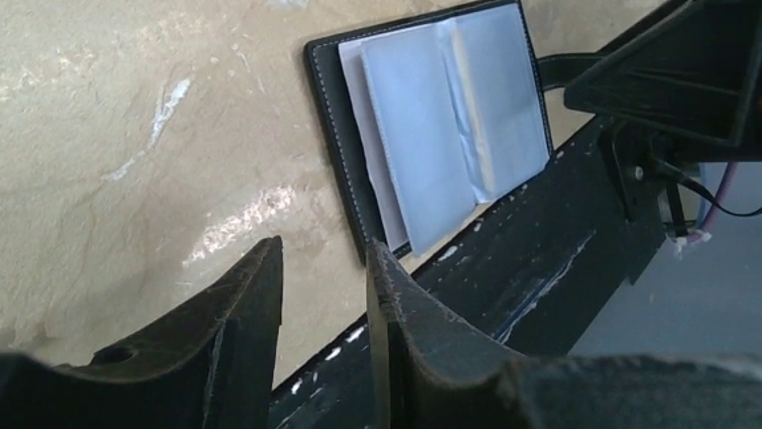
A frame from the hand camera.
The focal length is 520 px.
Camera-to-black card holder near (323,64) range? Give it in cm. ~21.2 cm
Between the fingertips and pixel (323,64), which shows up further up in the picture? pixel (323,64)
